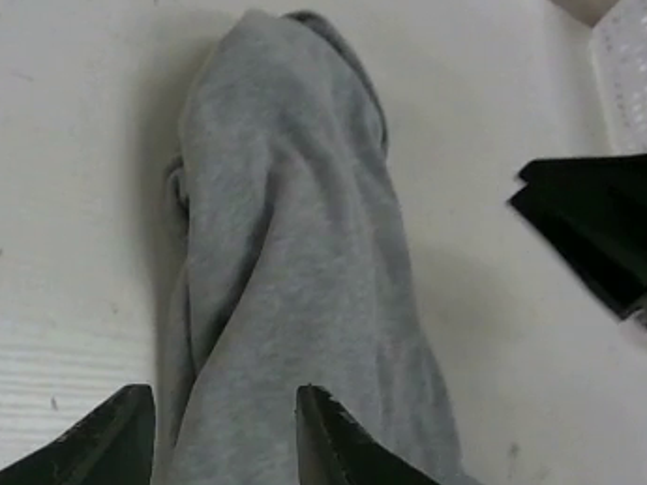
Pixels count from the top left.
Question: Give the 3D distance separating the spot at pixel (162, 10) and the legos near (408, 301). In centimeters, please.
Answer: I can't see the legos here.

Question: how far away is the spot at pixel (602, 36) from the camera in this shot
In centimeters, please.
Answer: roughly 74.8 centimetres

